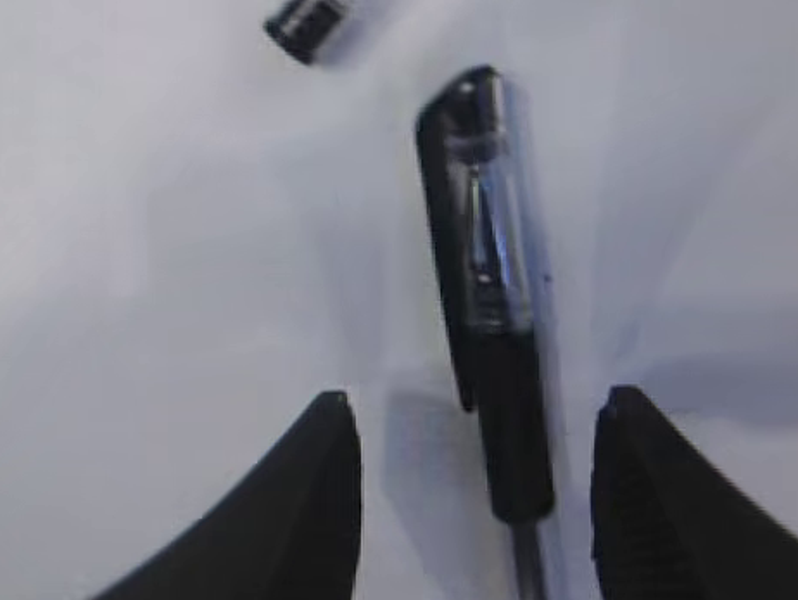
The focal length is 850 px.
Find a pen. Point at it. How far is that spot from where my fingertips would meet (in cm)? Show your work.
Where the fingertips would meet: pixel (473, 414), depth ~ 12.1 cm
Pen: pixel (468, 175), depth ~ 11.9 cm
Forward = object depth - fingertip depth = 11.9 - 12.1 = -0.2 cm
Right of the fingertips ~ -0.1 cm
Down from the fingertips ~ -3.4 cm
Distance = sqrt(forward**2 + right**2 + down**2) = sqrt((-0.2)**2 + (-0.1)**2 + (-3.4)**2) = 3.4 cm
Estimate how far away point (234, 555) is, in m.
0.08
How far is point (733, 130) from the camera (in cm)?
12.5
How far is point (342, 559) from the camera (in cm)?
10.4
